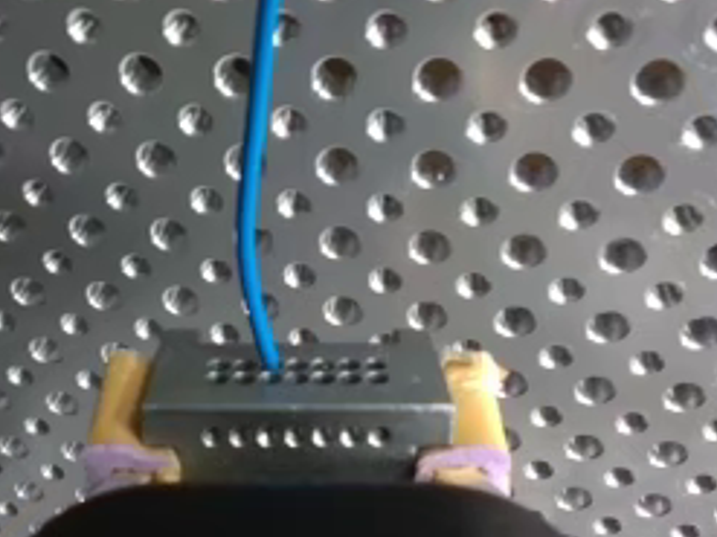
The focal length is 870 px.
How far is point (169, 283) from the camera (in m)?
0.211
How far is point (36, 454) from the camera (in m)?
0.261
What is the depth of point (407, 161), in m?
0.181
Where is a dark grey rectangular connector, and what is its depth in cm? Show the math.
Location: (329, 419)
Edges: (143, 406), (451, 406)
Apparent size = 451 - 143 = 308 px
Real size: about 3.9 cm
Distance = focal length * real size / apparent size = 870 * 3.9 / 308 = 11.0 cm
